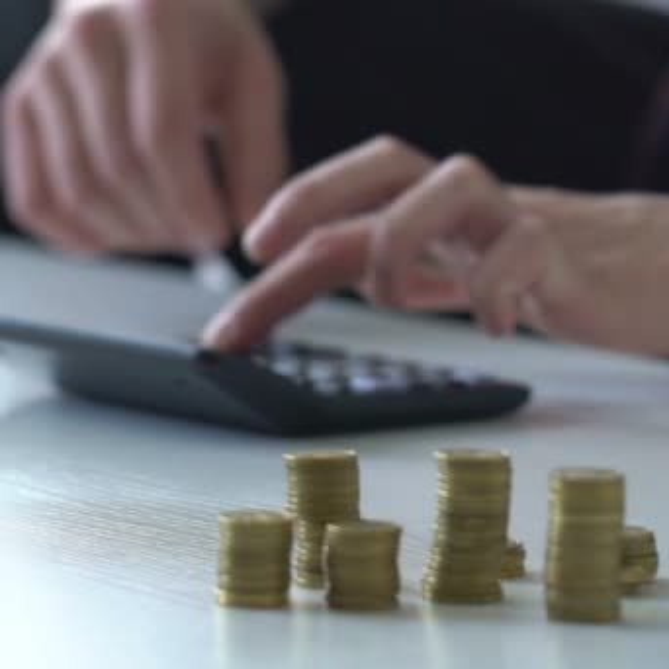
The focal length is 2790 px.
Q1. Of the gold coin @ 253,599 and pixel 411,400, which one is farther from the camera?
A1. pixel 411,400

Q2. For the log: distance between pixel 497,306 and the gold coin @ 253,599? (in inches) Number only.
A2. 13.7

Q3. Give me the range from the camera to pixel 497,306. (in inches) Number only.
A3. 44.9

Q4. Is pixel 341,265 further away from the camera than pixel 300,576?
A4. Yes

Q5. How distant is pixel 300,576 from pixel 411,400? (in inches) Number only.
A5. 9.4

